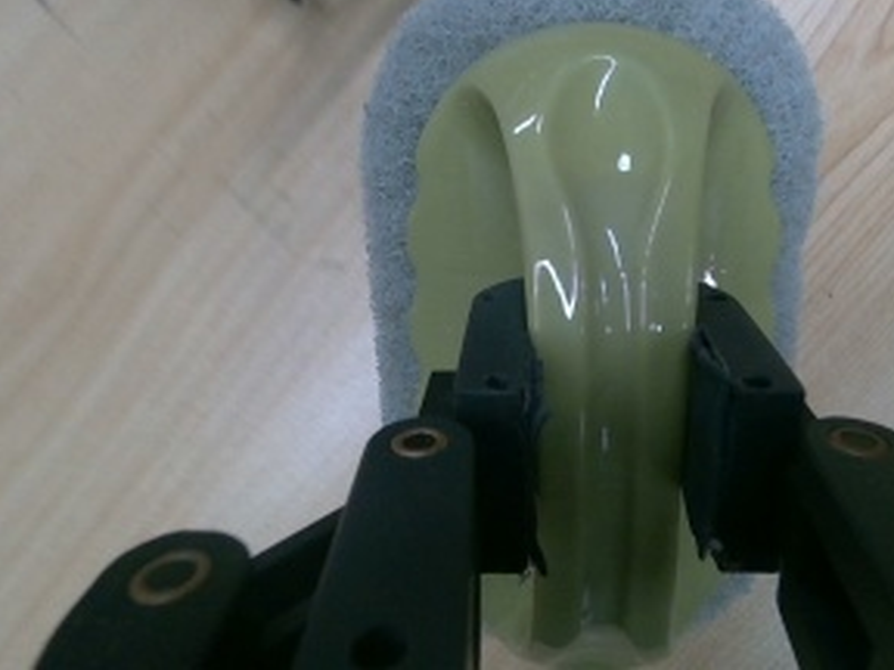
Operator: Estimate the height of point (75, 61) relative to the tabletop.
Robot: 0 inches
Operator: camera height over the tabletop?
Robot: 7 inches
